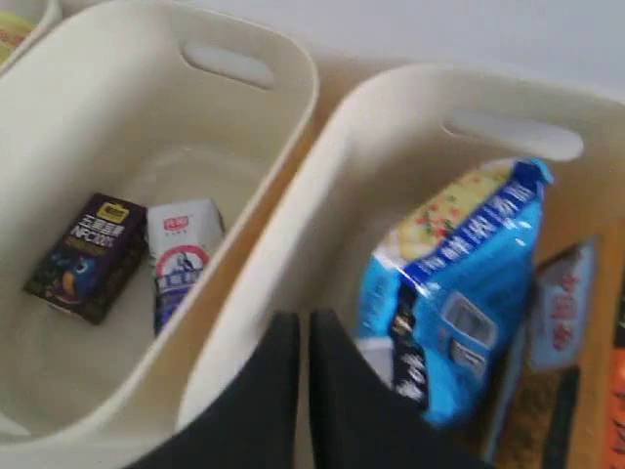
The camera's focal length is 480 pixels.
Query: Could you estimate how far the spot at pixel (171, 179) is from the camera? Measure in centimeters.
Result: About 40.6 centimeters from the camera.
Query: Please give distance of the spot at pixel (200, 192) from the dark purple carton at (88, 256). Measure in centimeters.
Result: About 10.1 centimeters.
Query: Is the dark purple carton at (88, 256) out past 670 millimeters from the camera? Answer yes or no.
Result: No.
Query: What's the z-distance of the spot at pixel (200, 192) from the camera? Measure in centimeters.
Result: Its depth is about 40.4 centimeters.
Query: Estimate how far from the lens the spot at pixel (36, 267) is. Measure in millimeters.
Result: 344 millimeters, roughly.
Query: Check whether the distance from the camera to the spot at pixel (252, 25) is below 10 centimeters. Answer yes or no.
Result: No.
